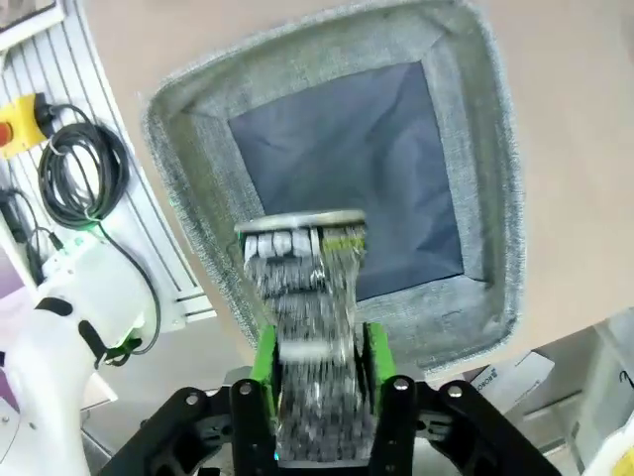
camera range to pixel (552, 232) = 31 cm
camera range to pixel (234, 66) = 22 cm
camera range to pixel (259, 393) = 10 cm
